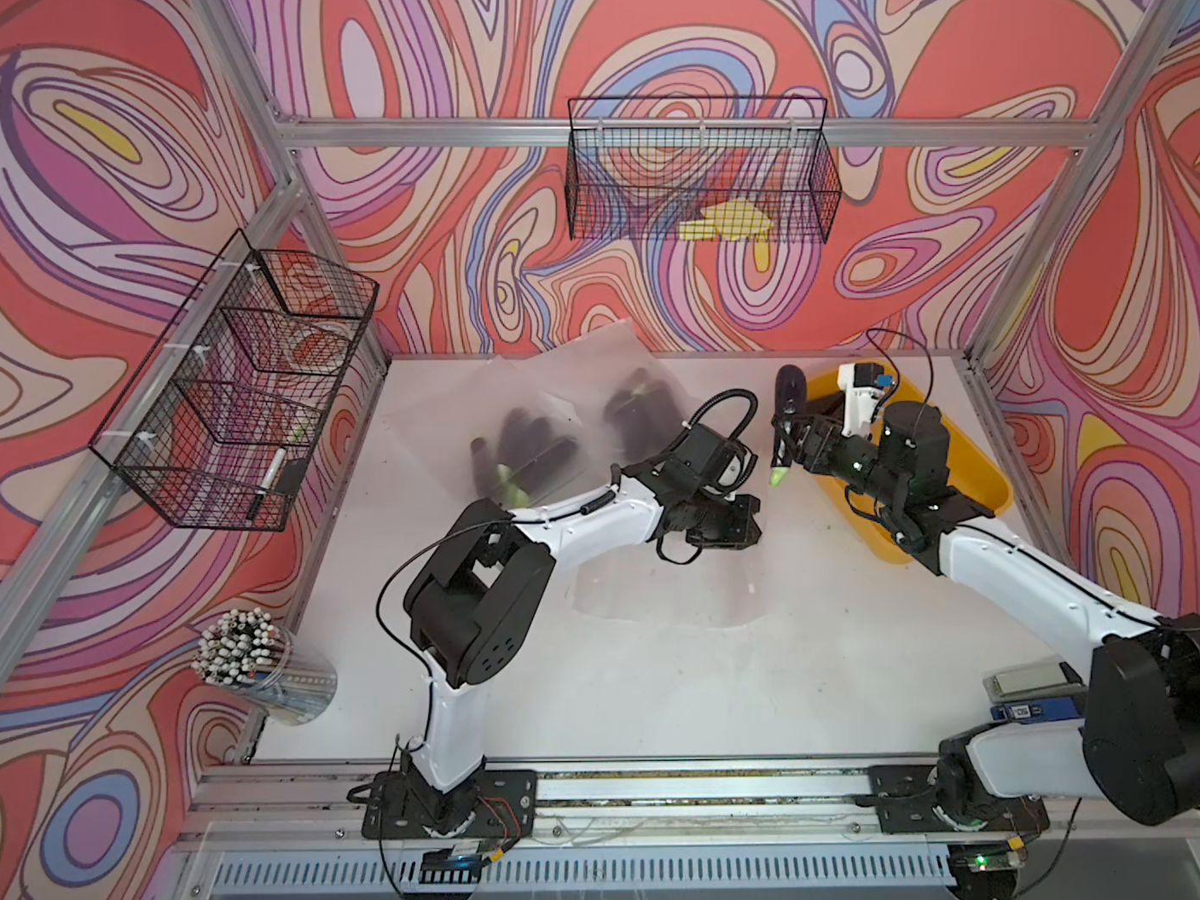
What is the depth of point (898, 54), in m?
0.862
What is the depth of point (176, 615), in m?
0.739
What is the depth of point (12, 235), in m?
0.546
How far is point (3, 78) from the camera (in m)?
0.539
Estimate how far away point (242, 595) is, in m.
0.858
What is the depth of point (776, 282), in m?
1.144
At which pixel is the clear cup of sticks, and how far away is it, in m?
(249, 652), 0.693 m
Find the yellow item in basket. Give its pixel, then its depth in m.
(730, 219), 0.927 m
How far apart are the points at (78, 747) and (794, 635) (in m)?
0.809
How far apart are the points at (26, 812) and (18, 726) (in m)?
0.080
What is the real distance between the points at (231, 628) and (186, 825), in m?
0.261
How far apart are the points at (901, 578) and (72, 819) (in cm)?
99.9
